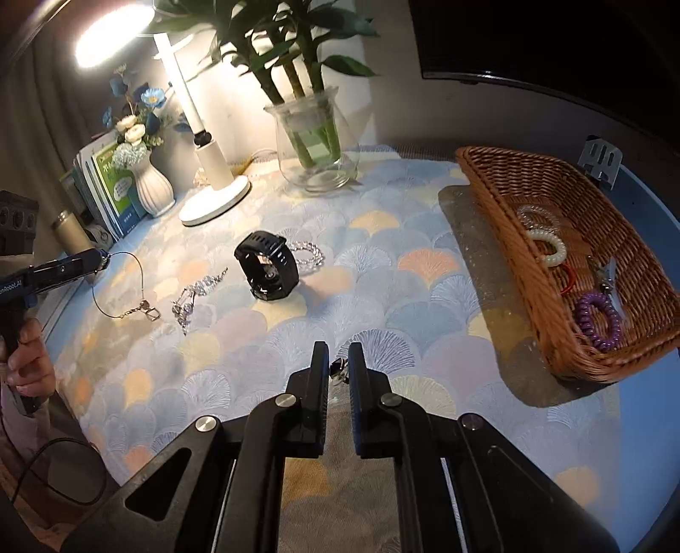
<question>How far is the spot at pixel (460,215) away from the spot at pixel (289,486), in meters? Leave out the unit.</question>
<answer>0.318</answer>
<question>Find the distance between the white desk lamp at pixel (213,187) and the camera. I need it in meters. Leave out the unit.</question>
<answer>0.477</answer>
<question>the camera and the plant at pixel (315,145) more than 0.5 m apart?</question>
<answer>No</answer>
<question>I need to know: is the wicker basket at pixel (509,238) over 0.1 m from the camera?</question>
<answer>Yes</answer>
